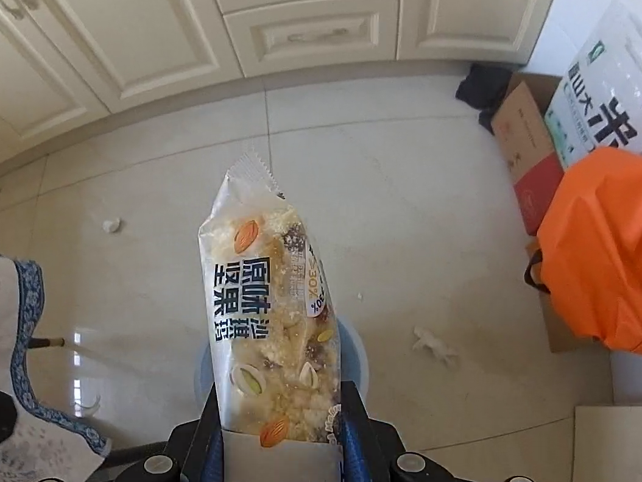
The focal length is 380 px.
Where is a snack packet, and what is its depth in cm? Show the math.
Location: (273, 336)
Edges: (220, 409), (339, 399)
Size in the image = √((339 − 220)² + (409 − 399)²) = 119 px
Real size ≈ 3.4 cm
Depth = focal length × real size / size in the image = 380 × 3.4 / 119 = 10.9 cm
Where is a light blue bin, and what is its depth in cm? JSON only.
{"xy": [354, 353], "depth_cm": 49.2}
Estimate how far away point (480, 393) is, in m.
0.672
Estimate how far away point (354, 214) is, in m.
0.807
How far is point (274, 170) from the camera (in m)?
0.869
